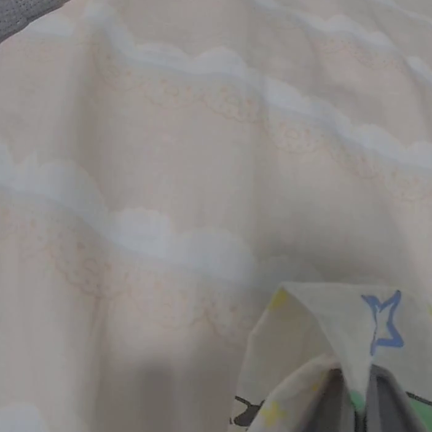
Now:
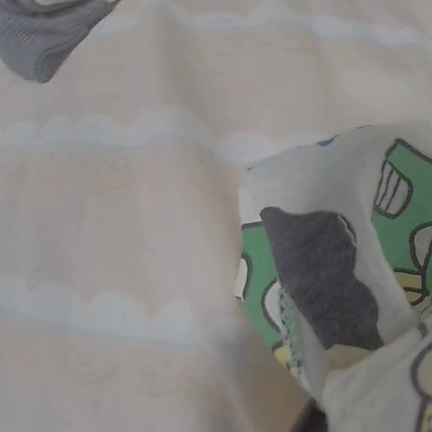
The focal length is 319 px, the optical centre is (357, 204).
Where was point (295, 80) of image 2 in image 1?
[223, 158]
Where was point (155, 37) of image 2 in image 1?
[82, 58]
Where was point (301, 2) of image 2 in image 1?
[261, 59]
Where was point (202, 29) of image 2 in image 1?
[138, 62]
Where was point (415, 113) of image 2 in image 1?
[355, 227]
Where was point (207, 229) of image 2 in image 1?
[72, 329]
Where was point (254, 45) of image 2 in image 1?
[189, 99]
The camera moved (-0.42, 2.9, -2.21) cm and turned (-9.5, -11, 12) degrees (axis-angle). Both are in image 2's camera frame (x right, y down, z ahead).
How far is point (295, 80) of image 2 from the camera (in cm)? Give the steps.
In image 1: (223, 158)
Lens distortion: too large to triangulate
Depth ≈ 14.0 cm
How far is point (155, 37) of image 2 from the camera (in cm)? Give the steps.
In image 1: (82, 58)
Lens distortion: too large to triangulate
Depth ≈ 13.0 cm
